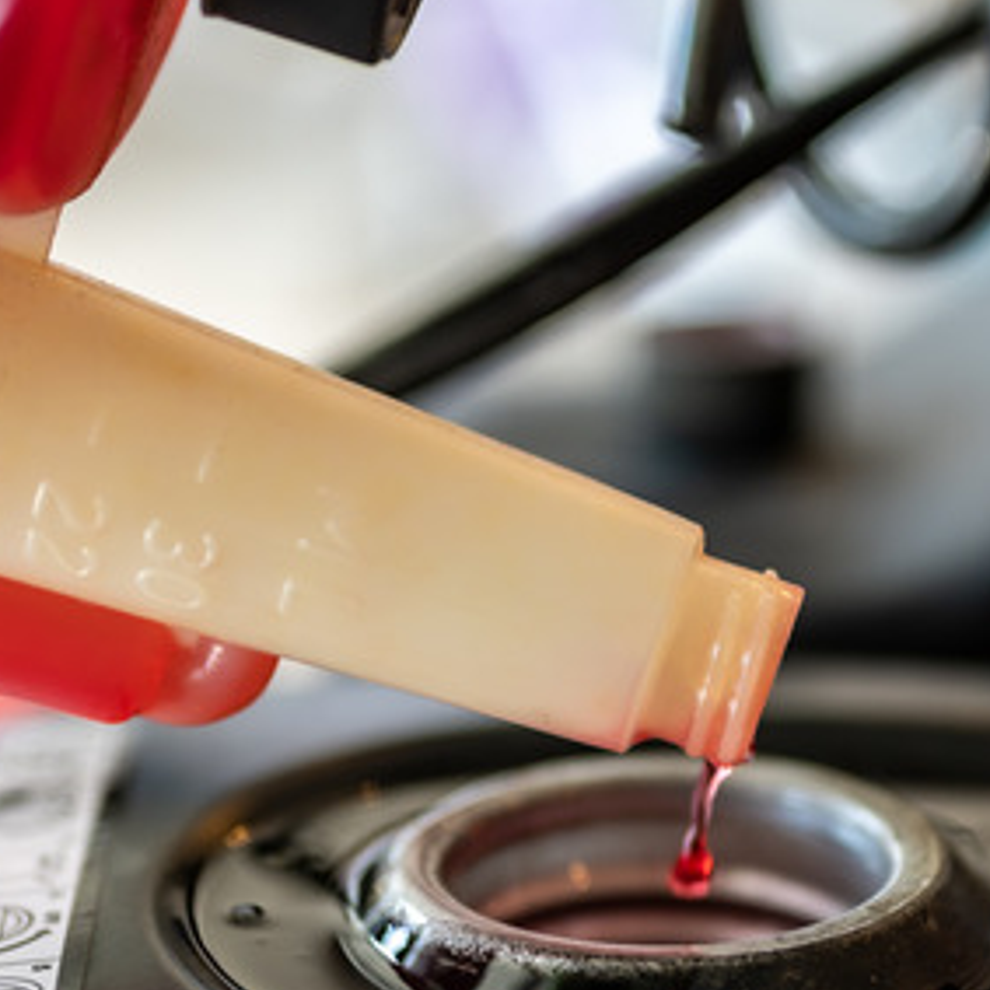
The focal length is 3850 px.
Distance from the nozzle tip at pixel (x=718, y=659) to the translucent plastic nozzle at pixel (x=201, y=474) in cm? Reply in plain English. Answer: Approximately 5.4 centimetres.
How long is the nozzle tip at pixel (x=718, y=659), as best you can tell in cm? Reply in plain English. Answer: I make the nozzle tip at pixel (x=718, y=659) about 1.8 centimetres.
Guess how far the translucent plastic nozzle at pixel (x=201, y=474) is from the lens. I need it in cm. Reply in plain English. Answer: Estimated at 36.2 centimetres.
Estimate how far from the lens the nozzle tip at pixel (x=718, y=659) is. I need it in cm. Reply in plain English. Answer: The nozzle tip at pixel (x=718, y=659) sits about 37.6 centimetres away.
